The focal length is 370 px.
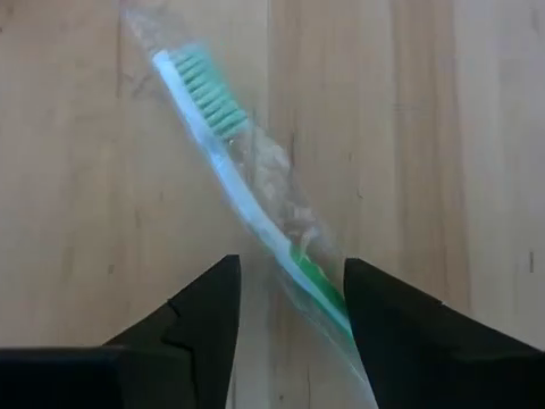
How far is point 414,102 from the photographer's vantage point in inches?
4.70

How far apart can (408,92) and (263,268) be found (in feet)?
0.237

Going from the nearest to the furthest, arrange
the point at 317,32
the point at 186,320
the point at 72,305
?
the point at 186,320
the point at 72,305
the point at 317,32

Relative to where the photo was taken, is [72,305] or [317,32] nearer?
[72,305]

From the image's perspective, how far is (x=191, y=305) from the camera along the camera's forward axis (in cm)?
7.2

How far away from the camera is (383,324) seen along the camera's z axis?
0.080 metres

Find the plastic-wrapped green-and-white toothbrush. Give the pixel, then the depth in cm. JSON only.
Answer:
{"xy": [235, 149], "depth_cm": 10.4}

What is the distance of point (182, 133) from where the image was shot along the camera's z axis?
104 mm

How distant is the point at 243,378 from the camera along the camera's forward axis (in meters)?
0.102

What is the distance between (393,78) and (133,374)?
0.370 feet

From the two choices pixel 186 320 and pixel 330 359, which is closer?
pixel 186 320

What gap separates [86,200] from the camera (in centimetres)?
9.6

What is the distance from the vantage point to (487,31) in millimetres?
128

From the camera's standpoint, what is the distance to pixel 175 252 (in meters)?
0.100

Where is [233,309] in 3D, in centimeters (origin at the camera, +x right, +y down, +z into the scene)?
(-1.0, 2.5, 8.8)

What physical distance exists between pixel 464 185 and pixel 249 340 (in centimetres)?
8.4

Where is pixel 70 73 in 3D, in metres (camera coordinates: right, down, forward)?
(-0.055, -0.036, 0.098)
